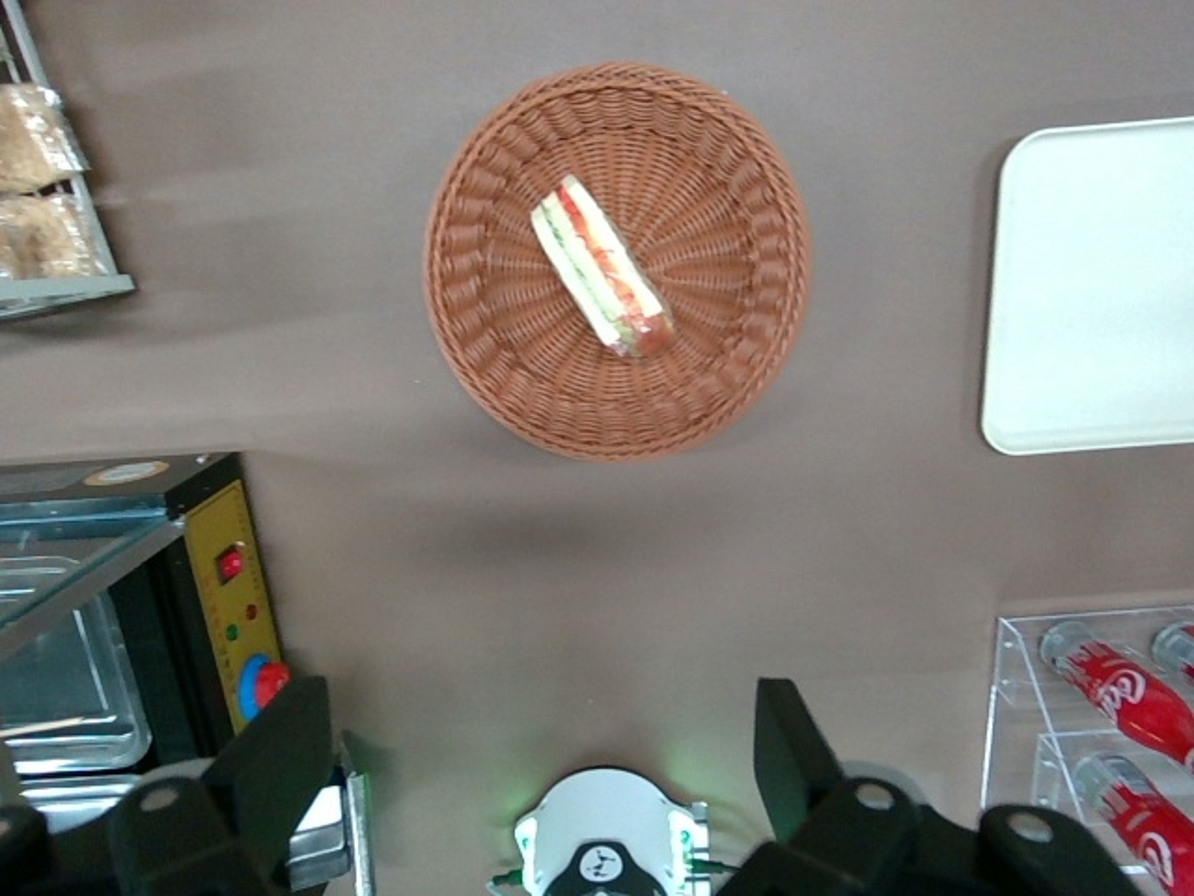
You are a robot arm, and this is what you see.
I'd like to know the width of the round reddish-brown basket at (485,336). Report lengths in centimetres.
29.2 cm
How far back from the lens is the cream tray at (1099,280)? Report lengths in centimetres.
59.6 cm
